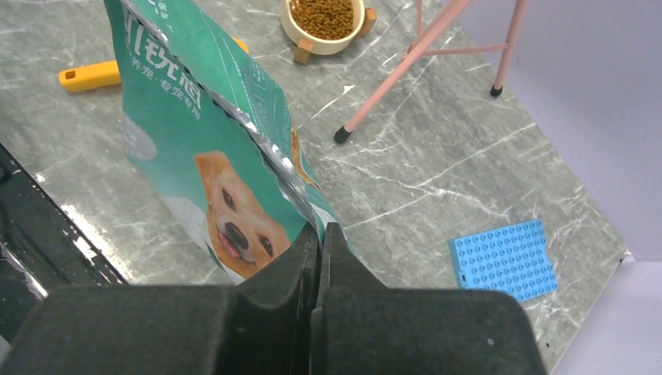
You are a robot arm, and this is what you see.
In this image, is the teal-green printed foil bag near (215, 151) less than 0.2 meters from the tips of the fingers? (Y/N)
Y
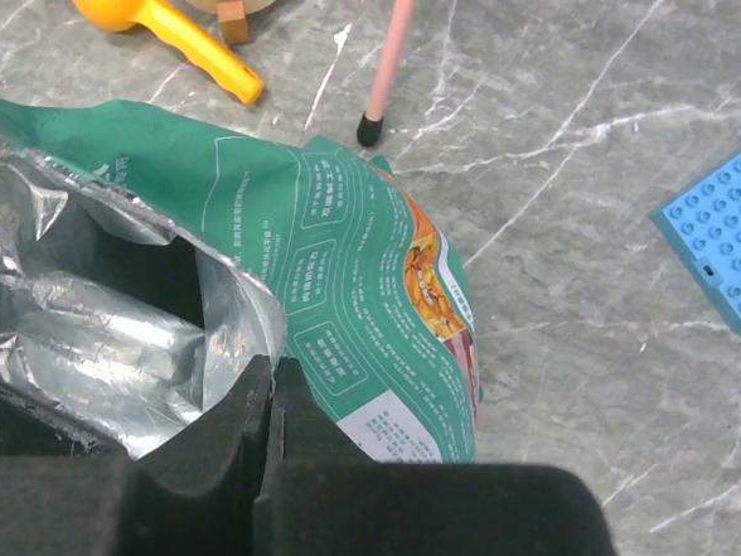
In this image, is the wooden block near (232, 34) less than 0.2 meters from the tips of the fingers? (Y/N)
N
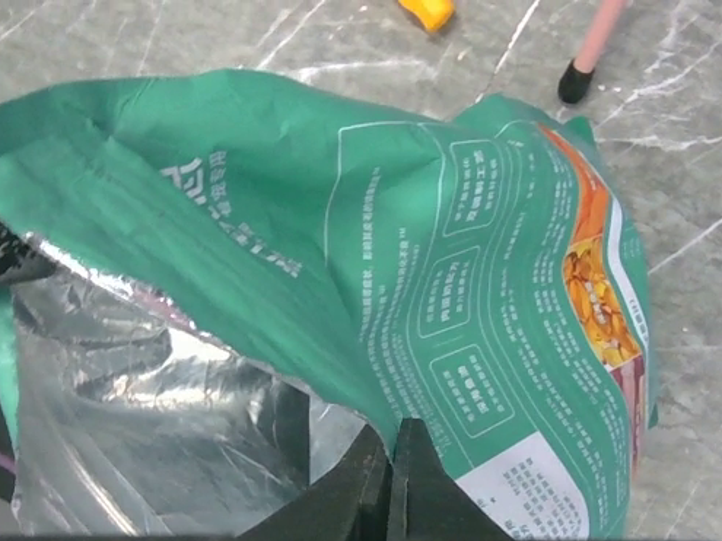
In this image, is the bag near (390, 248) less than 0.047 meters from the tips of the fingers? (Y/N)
N
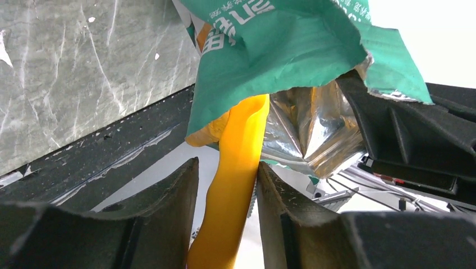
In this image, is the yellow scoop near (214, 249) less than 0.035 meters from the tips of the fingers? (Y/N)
N
